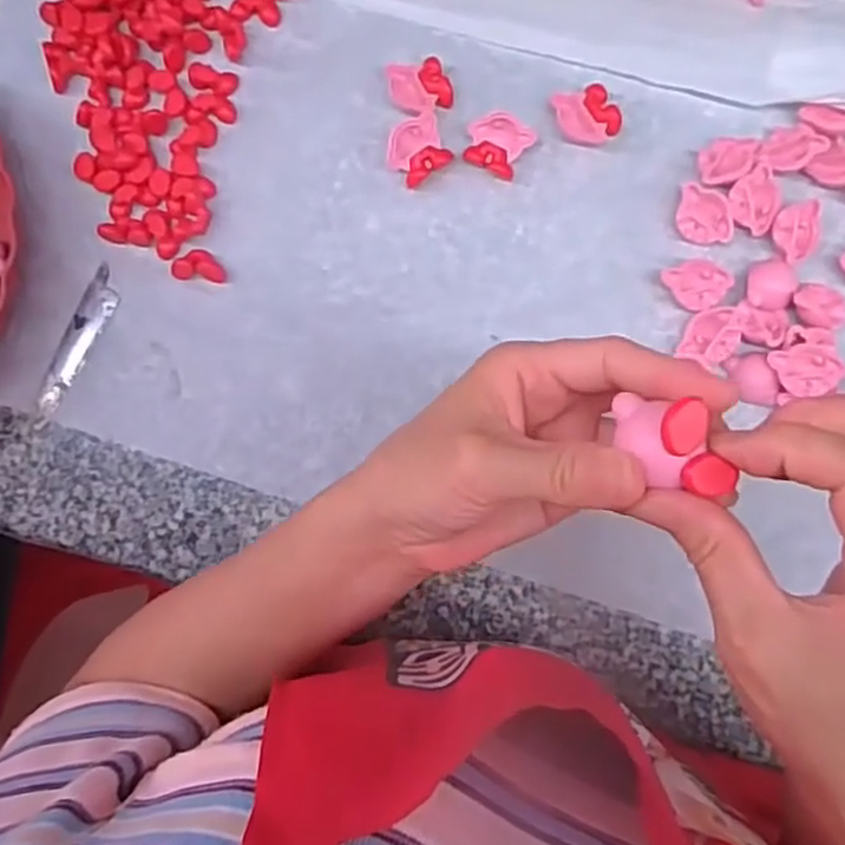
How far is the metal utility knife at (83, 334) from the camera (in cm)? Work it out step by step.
Edges: (109, 284), (36, 415)
Physical span across the view: about 9.1 cm
Span in pixels = sqrt((109 - 36)^2 + (415 - 284)^2) = 150 px
Focal length: about 800 px
Distance = focal length * physical span / span in pixels = 800 * 9.1 / 150 = 48.5 cm
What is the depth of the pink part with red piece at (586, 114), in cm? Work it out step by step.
Edges: (558, 127), (619, 106)
Physical span across the view: about 3.7 cm
Span in pixels = sqrt((619 - 558)^2 + (127 - 106)^2) = 65 px
Distance = focal length * physical span / span in pixels = 800 * 3.7 / 65 = 45.5 cm
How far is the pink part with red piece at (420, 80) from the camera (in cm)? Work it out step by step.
Edges: (388, 84), (452, 84)
Physical span across the view: about 3.8 cm
Span in pixels = 452 - 388 = 64 px
Distance = focal length * physical span / span in pixels = 800 * 3.8 / 64 = 47.5 cm
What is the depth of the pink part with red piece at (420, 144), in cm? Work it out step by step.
Edges: (388, 165), (439, 137)
Physical span across the view: about 3.4 cm
Span in pixels = sqrt((439 - 388)^2 + (165 - 137)^2) = 58 px
Distance = focal length * physical span / span in pixels = 800 * 3.4 / 58 = 46.9 cm
